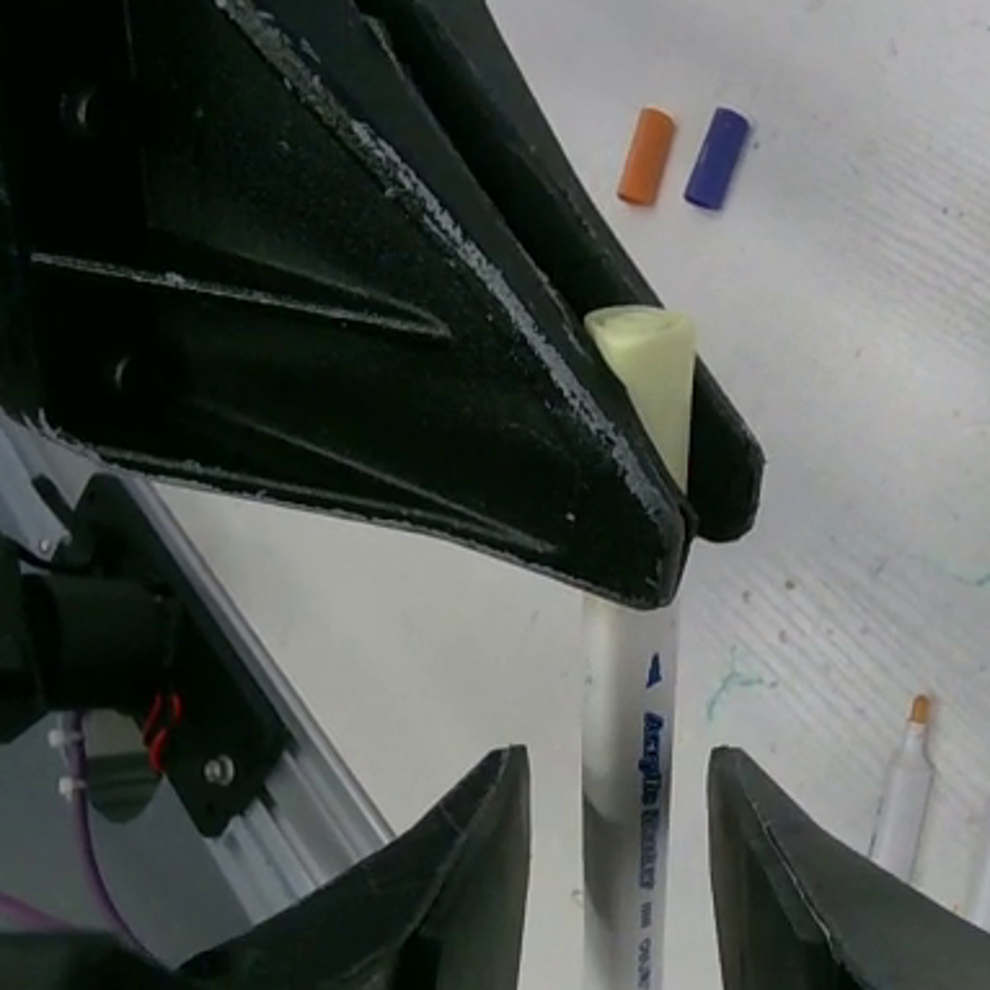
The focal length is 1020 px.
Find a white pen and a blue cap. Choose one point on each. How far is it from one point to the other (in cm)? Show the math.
White pen: pixel (895, 841), depth ≈ 29.5 cm
Blue cap: pixel (727, 130), depth ≈ 33.2 cm
Offset in the image plane ≈ 22.8 cm
Depth offset = 33.2 - 29.5 = 3.7 cm
Total distance = √(offset in the image plane² + depth offset²) = √(22.8² + 3.7²) = 23.1 cm
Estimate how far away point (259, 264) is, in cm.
11.0
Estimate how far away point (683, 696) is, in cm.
34.0
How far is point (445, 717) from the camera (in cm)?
40.0
